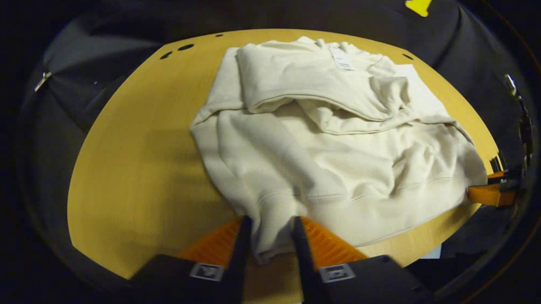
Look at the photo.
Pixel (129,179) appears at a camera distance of 15.5 cm.
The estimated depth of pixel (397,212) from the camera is 11.9 cm.
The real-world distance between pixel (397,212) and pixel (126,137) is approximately 35.1 cm.
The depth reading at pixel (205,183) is 15.7 cm.
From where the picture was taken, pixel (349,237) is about 11.2 cm away.
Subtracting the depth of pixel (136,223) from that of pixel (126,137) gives 6.7 cm.
